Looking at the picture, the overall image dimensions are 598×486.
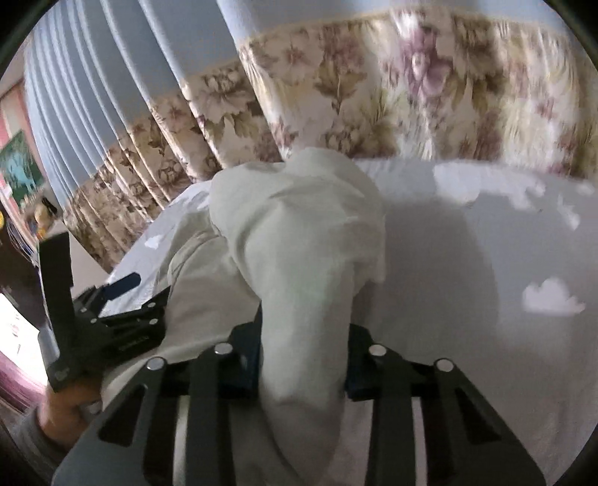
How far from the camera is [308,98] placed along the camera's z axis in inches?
12.77

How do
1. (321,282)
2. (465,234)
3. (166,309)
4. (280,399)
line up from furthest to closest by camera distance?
(465,234)
(166,309)
(321,282)
(280,399)

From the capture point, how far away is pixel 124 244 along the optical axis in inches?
45.91

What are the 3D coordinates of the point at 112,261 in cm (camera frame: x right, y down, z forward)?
(-123.0, 10.5, 113.6)

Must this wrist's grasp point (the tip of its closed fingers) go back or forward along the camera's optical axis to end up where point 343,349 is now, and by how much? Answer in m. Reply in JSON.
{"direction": "back", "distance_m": 0.048}

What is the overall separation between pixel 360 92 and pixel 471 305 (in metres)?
0.387

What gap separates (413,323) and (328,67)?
389 mm

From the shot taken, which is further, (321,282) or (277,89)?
(277,89)

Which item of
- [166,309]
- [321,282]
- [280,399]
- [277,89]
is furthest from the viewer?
[277,89]

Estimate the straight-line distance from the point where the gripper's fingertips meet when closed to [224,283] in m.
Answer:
0.070

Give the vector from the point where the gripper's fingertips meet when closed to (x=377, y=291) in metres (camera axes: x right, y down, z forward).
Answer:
(0.062, 0.001, 0.047)

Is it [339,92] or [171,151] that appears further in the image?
[171,151]

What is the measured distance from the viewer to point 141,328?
12.8cm

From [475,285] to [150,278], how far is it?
16.48 inches

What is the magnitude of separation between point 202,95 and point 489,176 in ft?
1.727

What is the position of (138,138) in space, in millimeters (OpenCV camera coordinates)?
(-465, -310, 486)

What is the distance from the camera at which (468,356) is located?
11.2 centimetres

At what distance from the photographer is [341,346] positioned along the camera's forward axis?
0.081m

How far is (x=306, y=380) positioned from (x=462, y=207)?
237mm

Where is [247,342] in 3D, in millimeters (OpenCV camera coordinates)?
(-21, 39, 86)

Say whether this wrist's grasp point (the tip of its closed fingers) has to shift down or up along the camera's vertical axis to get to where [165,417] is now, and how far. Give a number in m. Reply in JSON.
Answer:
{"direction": "down", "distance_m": 0.018}

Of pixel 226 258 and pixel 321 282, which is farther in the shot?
pixel 226 258

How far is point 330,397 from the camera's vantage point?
0.070 metres

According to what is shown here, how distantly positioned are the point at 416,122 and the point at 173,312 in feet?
1.403

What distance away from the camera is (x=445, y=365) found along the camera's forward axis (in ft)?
0.213

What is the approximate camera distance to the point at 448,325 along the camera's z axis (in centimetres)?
13.4

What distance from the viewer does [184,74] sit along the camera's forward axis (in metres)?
0.326
